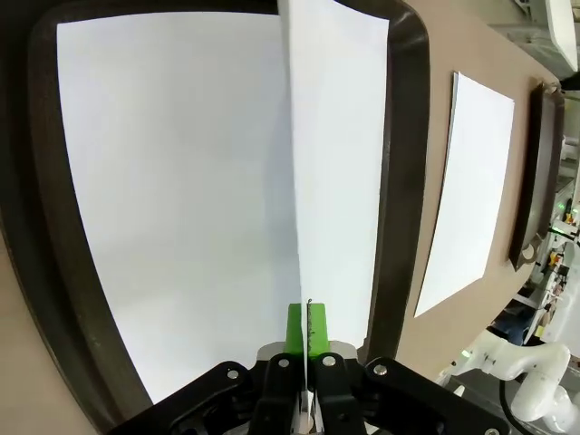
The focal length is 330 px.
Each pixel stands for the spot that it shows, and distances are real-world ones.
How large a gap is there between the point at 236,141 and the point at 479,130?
330mm

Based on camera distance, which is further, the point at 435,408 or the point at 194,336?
the point at 194,336

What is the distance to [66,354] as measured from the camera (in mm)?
150

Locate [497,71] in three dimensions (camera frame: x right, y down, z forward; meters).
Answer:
(0.285, -0.228, 0.358)

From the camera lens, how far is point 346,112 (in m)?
0.22

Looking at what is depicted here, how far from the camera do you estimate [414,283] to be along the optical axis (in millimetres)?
360

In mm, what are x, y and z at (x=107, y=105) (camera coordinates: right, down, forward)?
(-92, -63, 134)

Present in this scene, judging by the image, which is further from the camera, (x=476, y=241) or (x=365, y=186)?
(x=476, y=241)

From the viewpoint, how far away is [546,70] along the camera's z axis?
52.4 cm

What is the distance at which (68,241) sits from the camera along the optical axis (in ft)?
0.46

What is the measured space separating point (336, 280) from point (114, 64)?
225mm

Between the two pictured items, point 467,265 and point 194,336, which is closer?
point 194,336

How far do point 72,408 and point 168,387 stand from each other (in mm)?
75

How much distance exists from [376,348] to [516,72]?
0.48 meters

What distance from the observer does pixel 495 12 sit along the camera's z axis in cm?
183.5

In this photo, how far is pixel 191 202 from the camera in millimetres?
177

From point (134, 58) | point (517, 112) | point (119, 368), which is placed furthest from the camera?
point (517, 112)

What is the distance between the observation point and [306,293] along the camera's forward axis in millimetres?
254

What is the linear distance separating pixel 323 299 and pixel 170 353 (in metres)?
0.13

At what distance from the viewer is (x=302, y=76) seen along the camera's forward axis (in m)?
0.19

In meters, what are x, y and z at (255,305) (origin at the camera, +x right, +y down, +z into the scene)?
(-0.029, 0.052, 0.228)

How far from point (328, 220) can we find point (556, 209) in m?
2.33

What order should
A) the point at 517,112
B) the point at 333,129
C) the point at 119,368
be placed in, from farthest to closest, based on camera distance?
the point at 517,112, the point at 333,129, the point at 119,368
